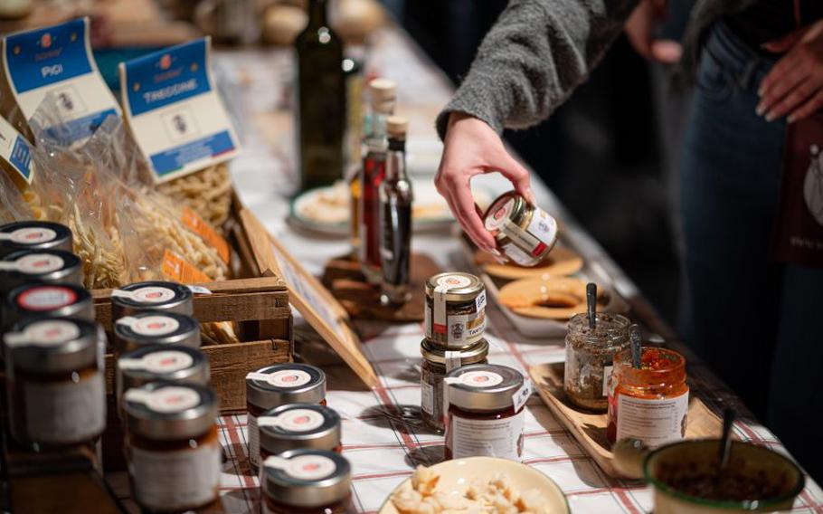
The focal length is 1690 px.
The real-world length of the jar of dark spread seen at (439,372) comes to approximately 0.08m.
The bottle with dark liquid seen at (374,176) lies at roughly 1.73m from the camera.
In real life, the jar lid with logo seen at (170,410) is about 0.07m long.
